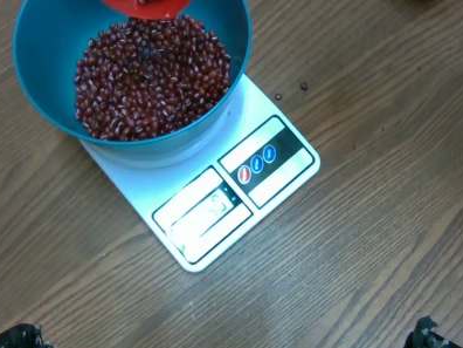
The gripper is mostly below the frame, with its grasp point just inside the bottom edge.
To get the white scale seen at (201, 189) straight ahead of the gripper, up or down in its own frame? down
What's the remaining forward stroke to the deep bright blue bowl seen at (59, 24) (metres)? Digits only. 0.263
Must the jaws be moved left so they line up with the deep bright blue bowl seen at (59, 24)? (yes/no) Yes
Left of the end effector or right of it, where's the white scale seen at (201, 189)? left
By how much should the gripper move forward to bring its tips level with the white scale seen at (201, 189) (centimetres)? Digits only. 23.1
